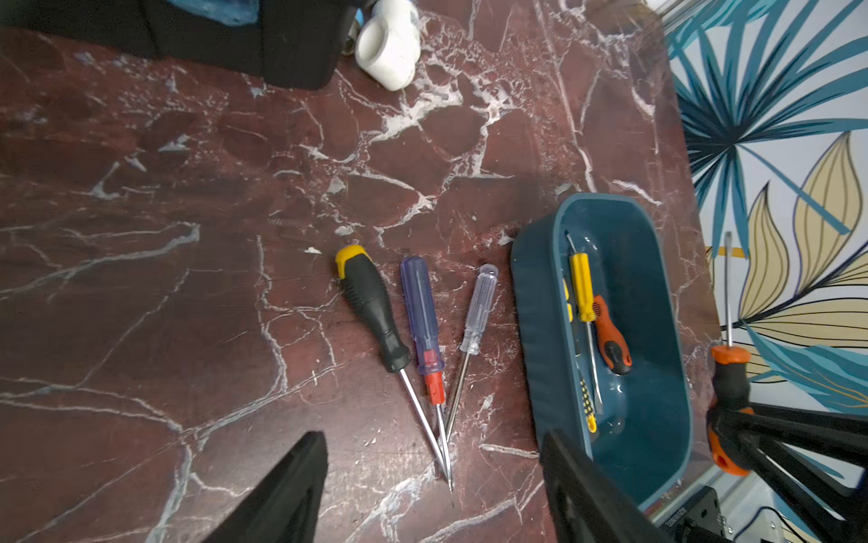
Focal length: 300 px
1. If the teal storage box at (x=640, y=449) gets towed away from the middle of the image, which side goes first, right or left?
Right
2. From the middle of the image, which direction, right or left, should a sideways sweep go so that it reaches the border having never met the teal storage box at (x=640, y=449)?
Left
